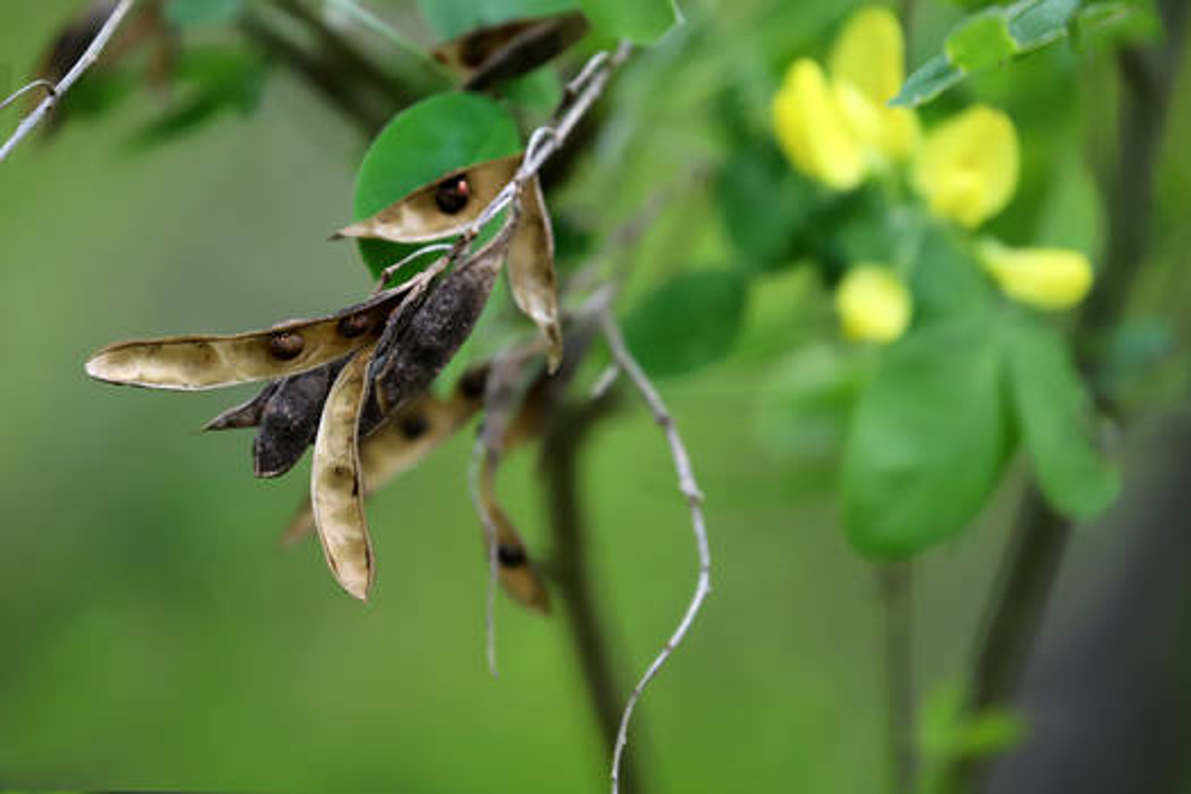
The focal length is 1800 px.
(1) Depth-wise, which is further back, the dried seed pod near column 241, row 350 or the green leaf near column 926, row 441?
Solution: the green leaf
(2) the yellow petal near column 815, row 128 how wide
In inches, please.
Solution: 0.3 inches
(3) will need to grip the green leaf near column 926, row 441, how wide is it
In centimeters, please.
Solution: 1.7 centimeters
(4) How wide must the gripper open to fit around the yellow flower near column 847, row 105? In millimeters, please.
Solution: 15 millimeters
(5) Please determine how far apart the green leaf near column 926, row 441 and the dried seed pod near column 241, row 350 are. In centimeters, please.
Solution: 8.5 centimeters
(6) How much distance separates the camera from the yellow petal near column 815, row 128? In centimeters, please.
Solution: 19.0 centimeters
